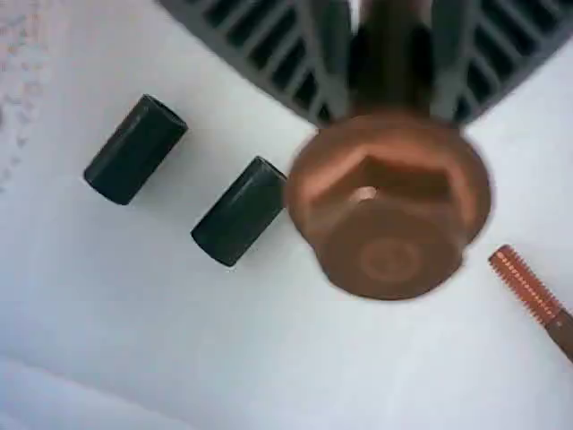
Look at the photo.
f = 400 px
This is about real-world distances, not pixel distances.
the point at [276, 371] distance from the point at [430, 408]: 11.2 cm
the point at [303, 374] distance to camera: 28.4 cm
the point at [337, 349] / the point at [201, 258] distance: 11.5 cm
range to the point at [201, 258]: 28.3 cm
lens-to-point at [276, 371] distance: 28.3 cm
